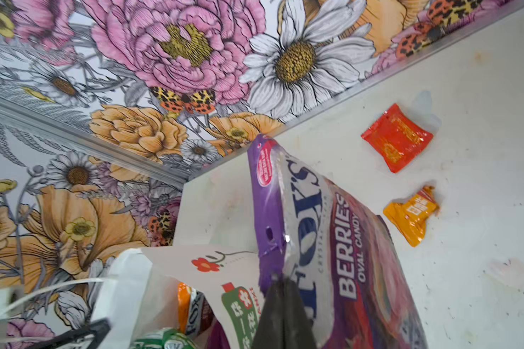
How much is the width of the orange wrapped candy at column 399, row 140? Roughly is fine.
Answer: around 10 cm
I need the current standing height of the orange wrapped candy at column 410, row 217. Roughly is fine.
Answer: around 2 cm
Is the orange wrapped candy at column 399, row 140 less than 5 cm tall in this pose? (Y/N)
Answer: Y
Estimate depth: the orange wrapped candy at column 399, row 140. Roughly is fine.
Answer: around 42 cm
